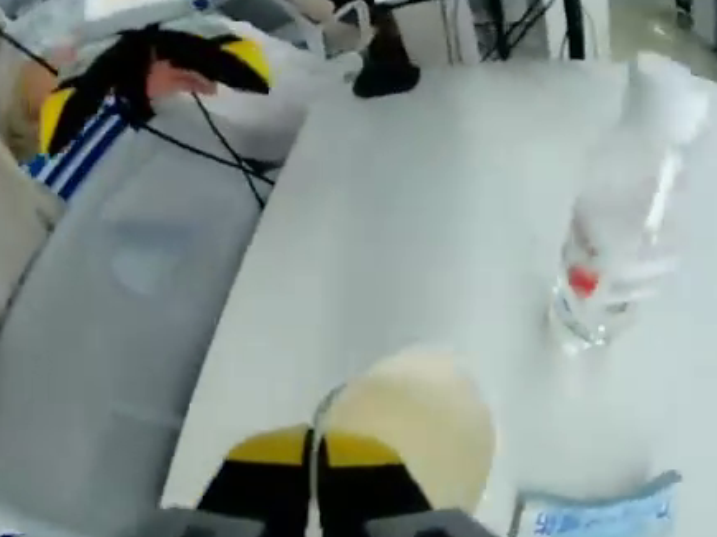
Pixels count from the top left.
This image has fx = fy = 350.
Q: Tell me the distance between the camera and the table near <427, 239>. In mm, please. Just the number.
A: 283
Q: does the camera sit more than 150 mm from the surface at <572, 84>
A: Yes
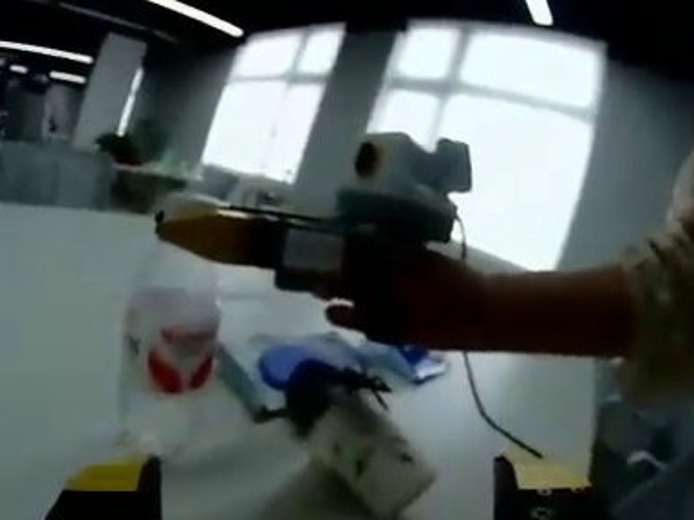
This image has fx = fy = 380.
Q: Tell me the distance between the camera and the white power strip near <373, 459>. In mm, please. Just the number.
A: 227
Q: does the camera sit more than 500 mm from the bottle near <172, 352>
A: No
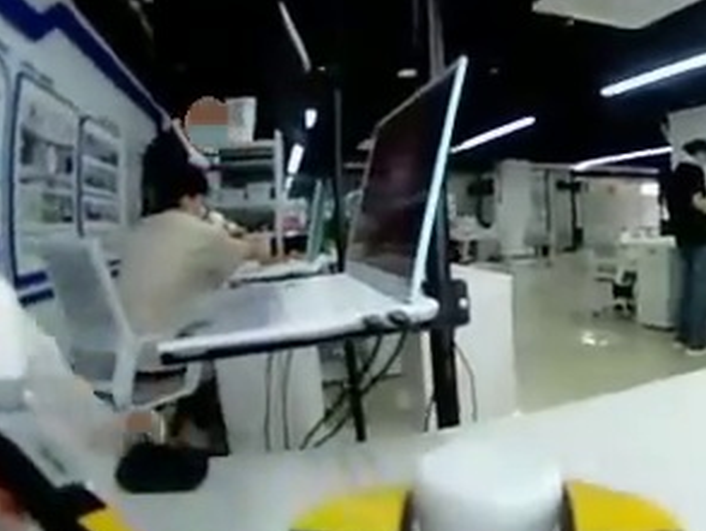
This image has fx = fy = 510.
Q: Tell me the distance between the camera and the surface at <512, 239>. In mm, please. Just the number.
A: 5183
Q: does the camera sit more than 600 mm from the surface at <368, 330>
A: No
